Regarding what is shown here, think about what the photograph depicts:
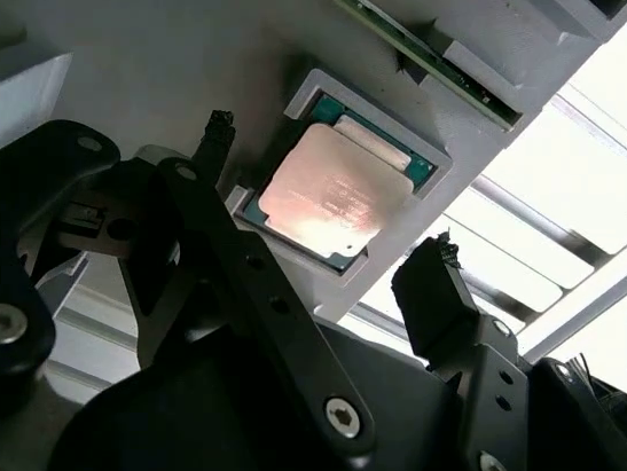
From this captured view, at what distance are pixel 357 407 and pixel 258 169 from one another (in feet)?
0.371

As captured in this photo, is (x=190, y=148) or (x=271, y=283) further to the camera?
(x=190, y=148)

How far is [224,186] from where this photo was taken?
168 mm

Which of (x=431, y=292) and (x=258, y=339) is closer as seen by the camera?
(x=258, y=339)

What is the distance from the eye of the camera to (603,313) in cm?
21.7

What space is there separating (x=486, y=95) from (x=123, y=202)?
0.337 feet

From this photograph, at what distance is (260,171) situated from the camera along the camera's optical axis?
0.166 m

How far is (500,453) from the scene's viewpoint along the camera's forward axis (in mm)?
73

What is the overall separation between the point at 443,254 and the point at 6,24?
15.5 centimetres

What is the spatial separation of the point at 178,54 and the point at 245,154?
0.040 m

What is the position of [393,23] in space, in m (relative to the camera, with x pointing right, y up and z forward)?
(0.023, 0.061, 0.131)

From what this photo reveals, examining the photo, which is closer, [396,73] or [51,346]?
[51,346]

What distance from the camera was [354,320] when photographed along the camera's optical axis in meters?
0.219

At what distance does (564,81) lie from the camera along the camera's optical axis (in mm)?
150

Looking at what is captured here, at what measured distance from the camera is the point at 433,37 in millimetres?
136

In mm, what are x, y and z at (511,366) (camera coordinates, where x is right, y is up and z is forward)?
(43, -28, 100)

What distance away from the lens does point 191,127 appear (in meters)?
0.157

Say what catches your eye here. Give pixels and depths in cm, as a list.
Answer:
- cpu [334, 188]: 15.5 cm
